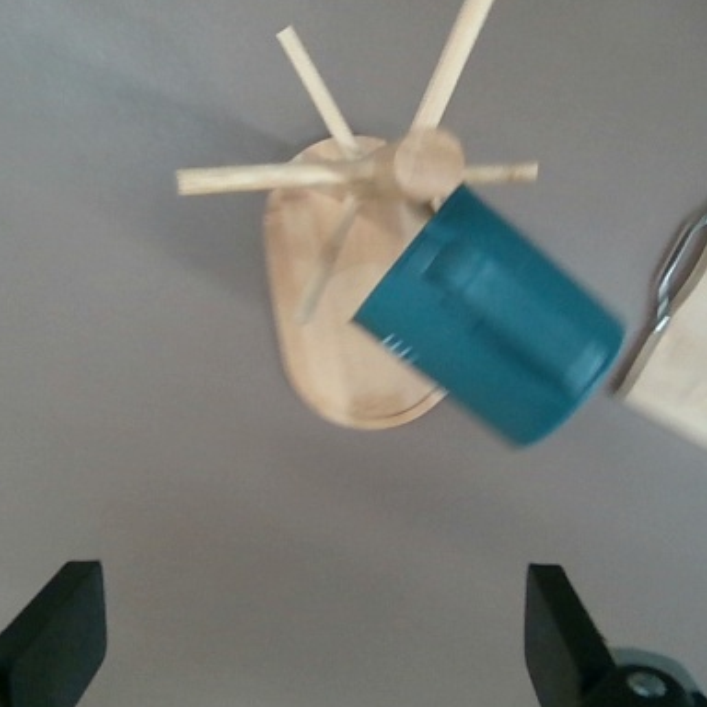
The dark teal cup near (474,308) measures 9.0 centimeters across.
